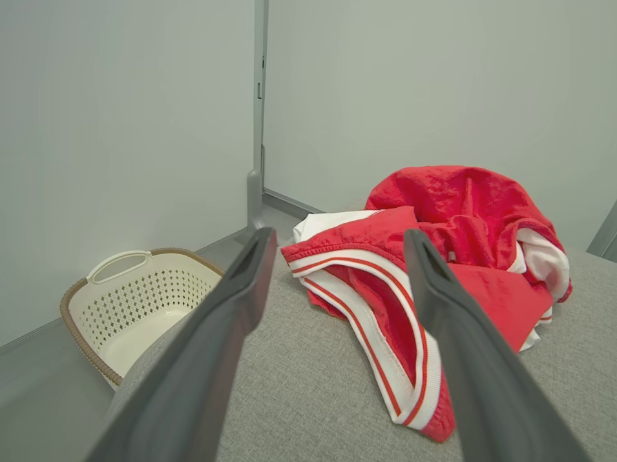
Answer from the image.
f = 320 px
Q: Which is further into the scene, pixel (230, 94) or pixel (85, 110)?
A: Pixel (230, 94).
Q: How far off is pixel (360, 164) from whoever took this picture?
A: About 90.0 centimetres.
Q: which one closer to camera, pixel (333, 290) or pixel (423, 53)?
A: Pixel (333, 290).
